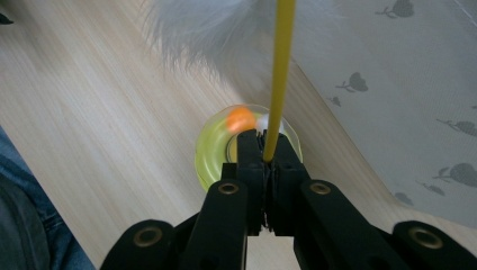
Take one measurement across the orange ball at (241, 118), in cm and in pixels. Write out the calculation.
Real span ≈ 1.9 cm
Endpoints: (227, 123), (254, 115)
Span in the image = √((254 − 227)² + (123 − 115)²) = 28 px
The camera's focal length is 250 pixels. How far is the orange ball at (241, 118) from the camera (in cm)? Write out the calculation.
Depth = focal length × real span / span in the image = 250 × 1.9 / 28 = 17.0 cm
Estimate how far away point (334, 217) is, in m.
0.06
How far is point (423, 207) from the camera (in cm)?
24.1
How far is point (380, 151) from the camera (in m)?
0.24
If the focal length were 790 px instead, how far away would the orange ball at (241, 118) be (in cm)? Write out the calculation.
Depth = focal length × real span / span in the image = 790 × 1.9 / 28 = 53.6 cm
